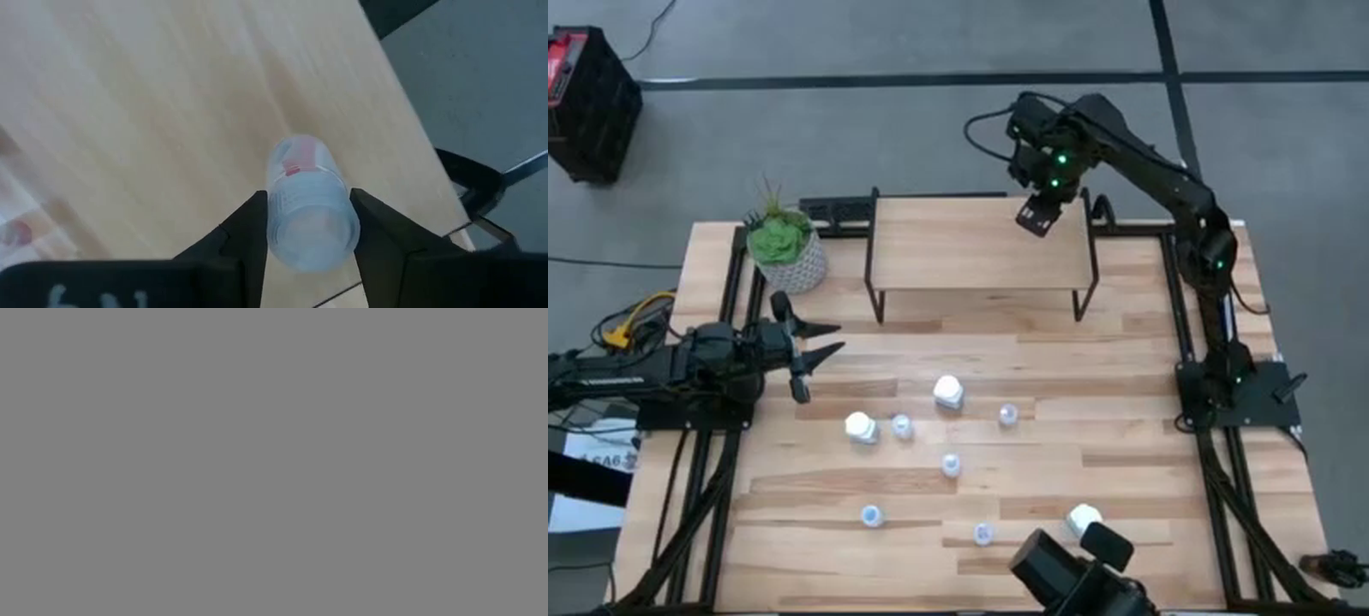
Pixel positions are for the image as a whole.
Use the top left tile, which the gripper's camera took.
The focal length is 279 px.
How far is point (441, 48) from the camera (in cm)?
92.9
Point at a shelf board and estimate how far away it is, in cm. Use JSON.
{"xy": [128, 103], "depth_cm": 28.8}
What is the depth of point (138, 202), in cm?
31.4
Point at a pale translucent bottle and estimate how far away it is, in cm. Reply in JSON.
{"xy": [308, 209], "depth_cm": 8.4}
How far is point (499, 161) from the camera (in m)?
1.029
